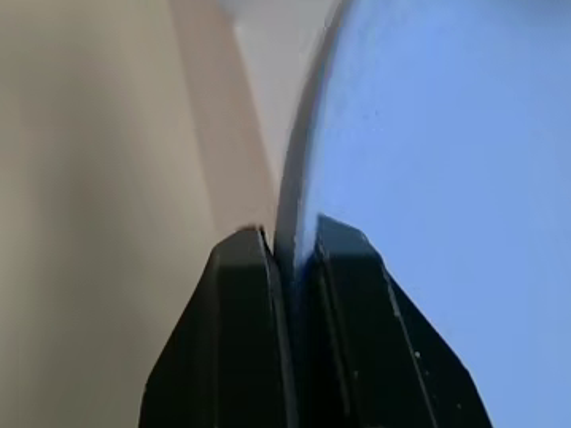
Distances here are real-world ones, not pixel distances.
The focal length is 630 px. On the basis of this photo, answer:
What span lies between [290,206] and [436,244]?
0.193 feet

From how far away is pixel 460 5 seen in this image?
13.6 centimetres

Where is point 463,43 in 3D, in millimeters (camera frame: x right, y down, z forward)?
(38, -37, 139)

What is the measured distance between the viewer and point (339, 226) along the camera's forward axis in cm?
8.6

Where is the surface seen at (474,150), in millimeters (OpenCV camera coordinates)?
(41, -14, 144)

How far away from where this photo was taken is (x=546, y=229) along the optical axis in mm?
159

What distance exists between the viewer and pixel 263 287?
0.074 metres

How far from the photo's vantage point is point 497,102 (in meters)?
0.148

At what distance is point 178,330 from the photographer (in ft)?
0.238

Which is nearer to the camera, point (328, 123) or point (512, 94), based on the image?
point (328, 123)

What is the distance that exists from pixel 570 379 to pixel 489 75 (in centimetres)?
7.6

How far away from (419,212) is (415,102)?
0.022m

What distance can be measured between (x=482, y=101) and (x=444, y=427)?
97mm

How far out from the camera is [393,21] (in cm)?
12.3

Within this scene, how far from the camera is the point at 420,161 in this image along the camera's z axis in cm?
13.2

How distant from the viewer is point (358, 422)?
0.062 m

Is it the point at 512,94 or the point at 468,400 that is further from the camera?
the point at 512,94

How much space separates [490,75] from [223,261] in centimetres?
9.5

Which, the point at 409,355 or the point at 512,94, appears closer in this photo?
the point at 409,355

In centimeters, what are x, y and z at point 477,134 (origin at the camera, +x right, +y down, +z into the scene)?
(4.2, -1.8, 14.4)

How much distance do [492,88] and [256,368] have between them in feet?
0.345
